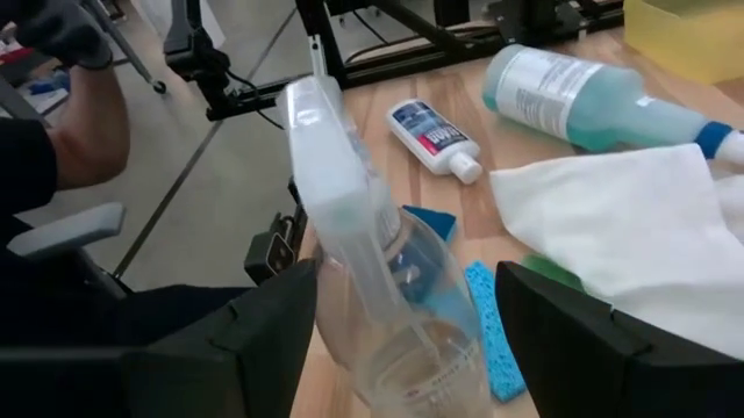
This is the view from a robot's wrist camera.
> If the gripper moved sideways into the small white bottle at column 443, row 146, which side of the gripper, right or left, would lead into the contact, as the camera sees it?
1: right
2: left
1
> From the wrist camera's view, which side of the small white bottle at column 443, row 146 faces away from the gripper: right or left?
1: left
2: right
2
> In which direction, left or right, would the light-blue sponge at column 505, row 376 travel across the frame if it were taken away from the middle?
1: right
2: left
1
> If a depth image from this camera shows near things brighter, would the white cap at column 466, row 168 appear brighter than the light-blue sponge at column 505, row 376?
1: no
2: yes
1
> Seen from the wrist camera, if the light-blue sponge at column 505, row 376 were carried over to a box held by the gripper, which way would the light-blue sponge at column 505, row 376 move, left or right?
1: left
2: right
1
